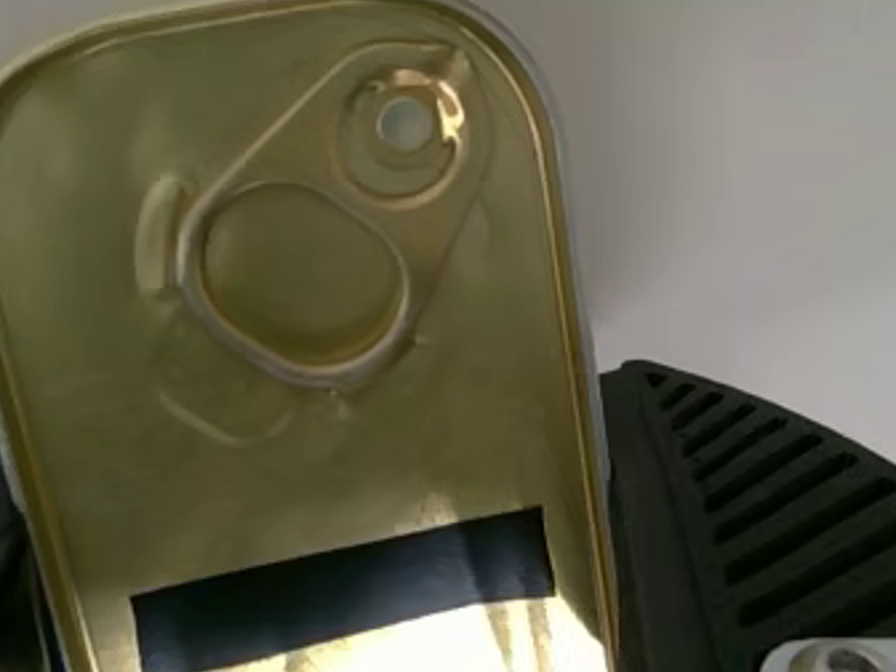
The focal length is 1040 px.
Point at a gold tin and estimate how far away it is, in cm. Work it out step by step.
Pixel: (297, 468)
Endpoints: (31, 522), (602, 430)
Span in pixels = sqrt((602 - 31)^2 + (522 - 430)^2) = 578 px
Physical span: about 5.5 cm
Distance = focal length * physical span / span in pixels = 1040 * 5.5 / 578 = 9.9 cm
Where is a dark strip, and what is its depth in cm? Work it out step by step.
Pixel: (334, 596)
Endpoints: (137, 641), (545, 549)
Span in pixels = sqrt((545 - 137)^2 + (641 - 549)^2) = 418 px
Physical span: about 4.1 cm
Distance = focal length * physical span / span in pixels = 1040 * 4.1 / 418 = 10.2 cm
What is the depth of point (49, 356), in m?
0.096
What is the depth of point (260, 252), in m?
0.097
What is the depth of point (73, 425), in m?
0.096
